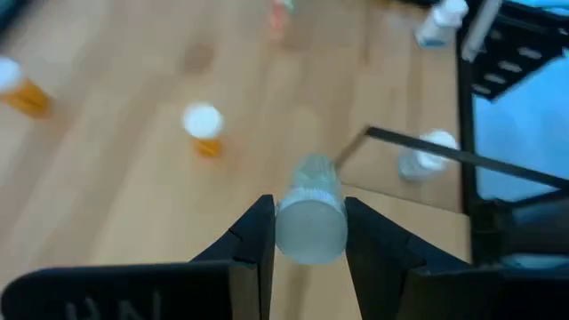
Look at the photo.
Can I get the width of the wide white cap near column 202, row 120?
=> 0.047 m
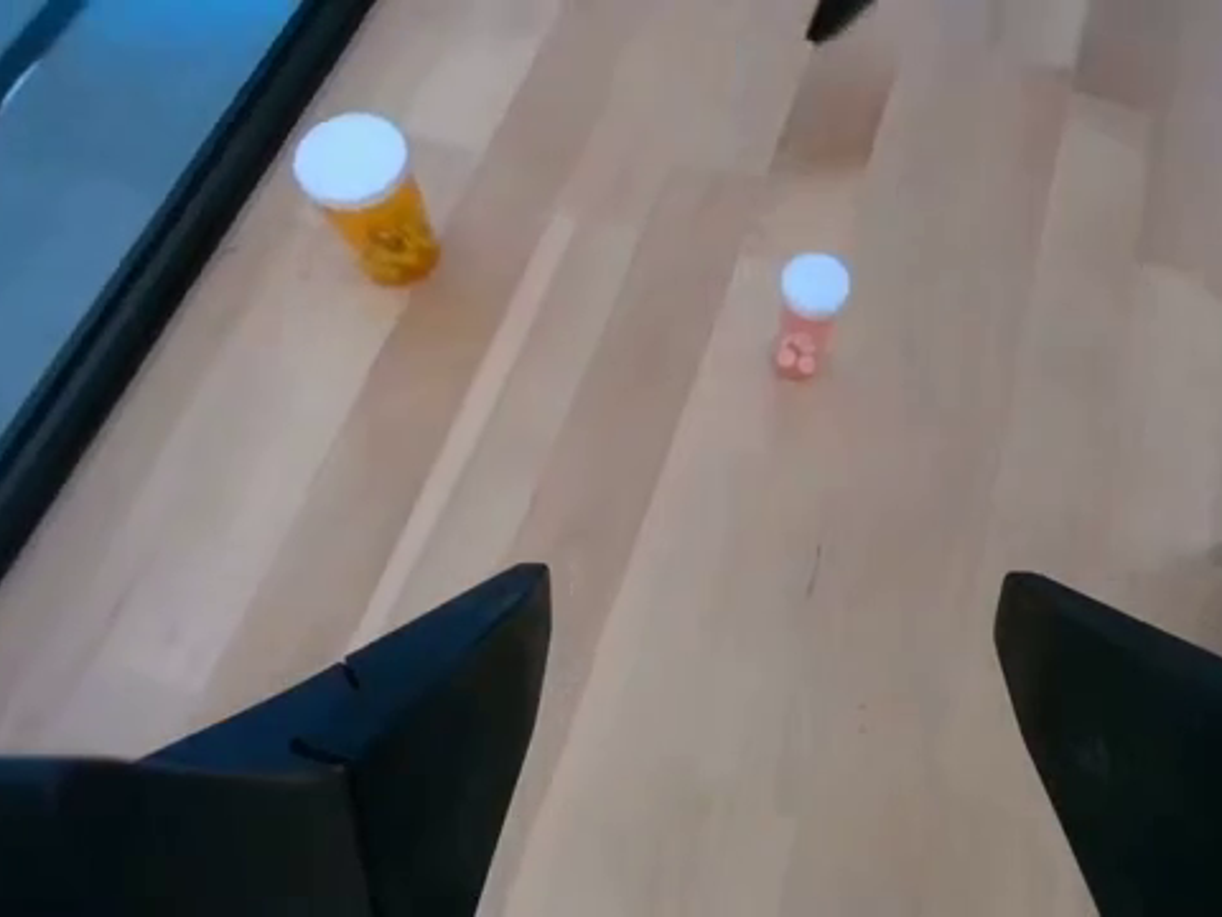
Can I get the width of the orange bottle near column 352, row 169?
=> 0.038 m
